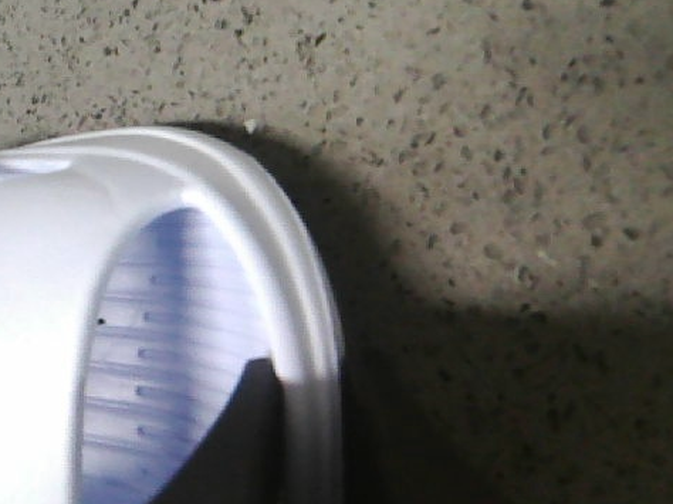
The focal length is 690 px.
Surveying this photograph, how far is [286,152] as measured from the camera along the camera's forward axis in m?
0.16

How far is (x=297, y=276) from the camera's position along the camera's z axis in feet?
0.37

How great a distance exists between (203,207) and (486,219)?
0.174 feet

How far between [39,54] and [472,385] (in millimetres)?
154

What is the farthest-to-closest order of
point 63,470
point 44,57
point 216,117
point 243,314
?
point 44,57 → point 216,117 → point 243,314 → point 63,470

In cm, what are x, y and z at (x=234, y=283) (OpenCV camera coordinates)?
(-2.0, 0.6, 13.6)

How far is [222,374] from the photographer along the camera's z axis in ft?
0.46

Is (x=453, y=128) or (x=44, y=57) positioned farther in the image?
(x=44, y=57)

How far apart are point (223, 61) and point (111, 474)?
96 mm

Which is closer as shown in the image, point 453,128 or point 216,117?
point 453,128

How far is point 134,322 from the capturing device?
5.92 inches

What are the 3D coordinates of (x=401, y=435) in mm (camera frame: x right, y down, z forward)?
(8, 23, 88)

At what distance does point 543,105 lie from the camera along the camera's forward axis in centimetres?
12.8

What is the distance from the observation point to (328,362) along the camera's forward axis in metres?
0.10

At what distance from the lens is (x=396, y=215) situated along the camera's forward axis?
14.2 cm

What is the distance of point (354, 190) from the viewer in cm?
14.7

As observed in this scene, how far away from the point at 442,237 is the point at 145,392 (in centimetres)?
7.1

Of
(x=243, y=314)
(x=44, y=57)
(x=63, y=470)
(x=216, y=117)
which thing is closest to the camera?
(x=63, y=470)

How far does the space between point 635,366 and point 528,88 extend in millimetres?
52

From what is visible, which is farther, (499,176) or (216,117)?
(216,117)

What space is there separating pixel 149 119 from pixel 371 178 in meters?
0.07

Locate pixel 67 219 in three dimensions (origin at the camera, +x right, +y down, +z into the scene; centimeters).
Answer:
(-5.0, -0.6, 12.8)

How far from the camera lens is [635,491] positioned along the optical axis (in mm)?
119
